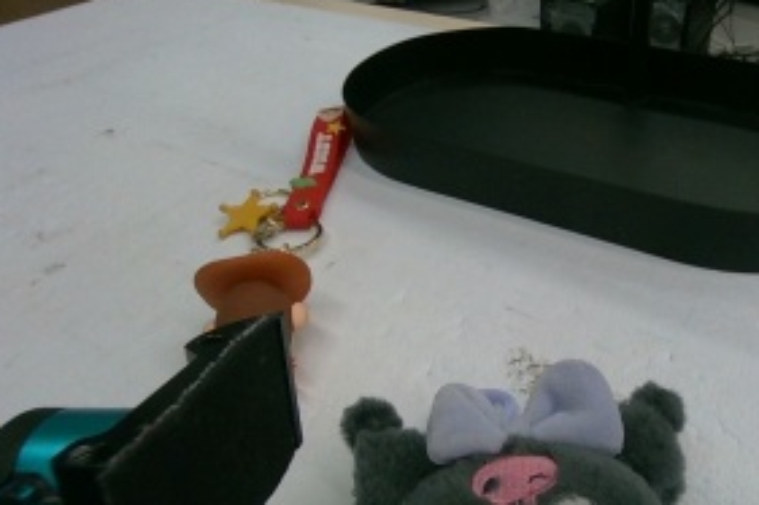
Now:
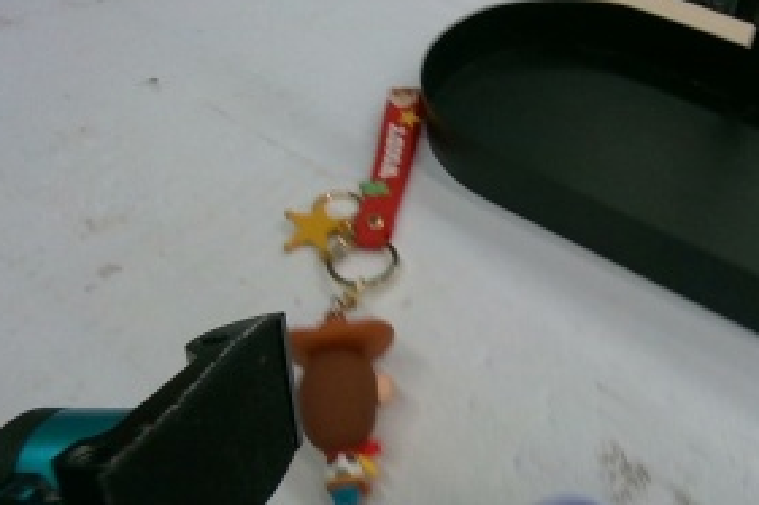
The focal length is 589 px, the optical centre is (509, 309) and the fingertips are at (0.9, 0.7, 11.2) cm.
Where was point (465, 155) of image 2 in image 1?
[389, 152]
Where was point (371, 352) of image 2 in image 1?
[290, 288]
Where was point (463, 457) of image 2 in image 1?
[377, 373]
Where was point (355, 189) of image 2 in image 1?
[286, 186]
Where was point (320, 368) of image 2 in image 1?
[233, 301]
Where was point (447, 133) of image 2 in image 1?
[371, 134]
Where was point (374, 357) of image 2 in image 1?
[294, 298]
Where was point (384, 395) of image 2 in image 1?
[298, 321]
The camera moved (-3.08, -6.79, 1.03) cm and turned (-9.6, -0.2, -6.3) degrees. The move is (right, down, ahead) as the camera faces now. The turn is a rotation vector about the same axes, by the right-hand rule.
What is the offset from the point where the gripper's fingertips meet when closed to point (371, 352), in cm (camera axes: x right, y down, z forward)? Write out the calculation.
In image 1: (290, 288)
Lens distortion: small
With the camera's turn undone = (290, 288) rotated by (9.6, 0.2, 6.3) degrees = (296, 163)
Parallax in y = 163 - 352 = -189 px
Pixels from centre = 163 - 309 = -146 px
Depth = (focal length * move down - pixels from centre * move ahead) / parallax = (589 * (-6.79) - (-146) * 1.03) / (-189) = (-3999.31 - (-150.38)) / (-189) = -3848.93 / (-189) = 20.4 cm
Right of the camera = (x - centre x) * depth / focal length = (371 - 509) * 20.4 / 589 = -4.8 cm
Down from the camera = (y - centre y) * depth / focal length = (352 - 309) * 20.4 / 589 = 1.5 cm
From the fingertips = (right, down, depth) - fingertips = (-4.8, 1.5, 20.4) - (0.9, 0.7, 11.2) = (-5.7, 0.8, 9.2) cm
Between the fingers? no
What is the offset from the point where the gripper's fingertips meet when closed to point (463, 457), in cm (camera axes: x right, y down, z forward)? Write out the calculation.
In image 1: (377, 373)
Lens distortion: small
With the camera's turn undone = (377, 373) rotated by (9.6, 0.2, 6.3) degrees = (379, 259)
Parallax in y = 259 - 457 = -198 px
Pixels from centre = 259 - 309 = -50 px
Depth = (focal length * move down - pixels from centre * move ahead) / parallax = (589 * (-6.79) - (-50) * 1.03) / (-198) = (-3999.31 - (-51.5)) / (-198) = -3947.81 / (-198) = 19.9 cm
Right of the camera = (x - centre x) * depth / focal length = (463 - 509) * 19.9 / 589 = -1.6 cm
Down from the camera = (y - centre y) * depth / focal length = (457 - 309) * 19.9 / 589 = 5.0 cm
From the fingertips = (right, down, depth) - fingertips = (-1.6, 5.0, 19.9) - (0.9, 0.7, 11.2) = (-2.5, 4.3, 8.7) cm
Between the fingers? no
